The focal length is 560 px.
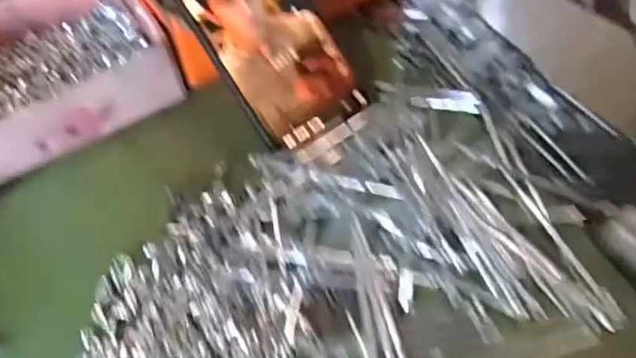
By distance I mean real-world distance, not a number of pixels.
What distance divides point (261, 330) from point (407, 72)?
7.69 inches

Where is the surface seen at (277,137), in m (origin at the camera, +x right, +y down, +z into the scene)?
(-0.026, -0.026, 0.348)

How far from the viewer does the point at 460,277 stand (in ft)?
0.995

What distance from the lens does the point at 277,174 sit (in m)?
0.339

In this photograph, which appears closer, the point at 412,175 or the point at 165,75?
the point at 412,175

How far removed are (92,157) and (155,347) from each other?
14.4cm

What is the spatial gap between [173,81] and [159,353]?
0.588 ft

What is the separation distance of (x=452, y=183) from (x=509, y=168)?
0.116ft

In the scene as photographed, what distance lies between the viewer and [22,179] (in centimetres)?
36.4

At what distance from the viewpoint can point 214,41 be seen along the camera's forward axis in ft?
1.137

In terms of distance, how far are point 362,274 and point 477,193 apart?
0.264 ft

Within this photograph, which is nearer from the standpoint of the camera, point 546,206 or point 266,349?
point 266,349

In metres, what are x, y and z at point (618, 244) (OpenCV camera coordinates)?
(0.150, 0.032, 0.299)

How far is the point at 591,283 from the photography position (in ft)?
0.976

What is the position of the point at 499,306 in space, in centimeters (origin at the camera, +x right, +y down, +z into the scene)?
(9.0, 6.3, 29.7)

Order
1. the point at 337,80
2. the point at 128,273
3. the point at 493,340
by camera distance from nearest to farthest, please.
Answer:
the point at 493,340 < the point at 128,273 < the point at 337,80

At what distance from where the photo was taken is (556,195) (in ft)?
1.073

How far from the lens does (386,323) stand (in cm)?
29.2

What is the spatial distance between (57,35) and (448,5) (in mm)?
295

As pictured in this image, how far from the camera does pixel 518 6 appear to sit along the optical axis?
427 mm

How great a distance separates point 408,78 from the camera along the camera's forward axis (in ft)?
1.240

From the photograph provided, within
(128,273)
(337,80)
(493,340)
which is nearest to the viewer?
(493,340)

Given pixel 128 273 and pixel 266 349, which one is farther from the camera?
pixel 128 273
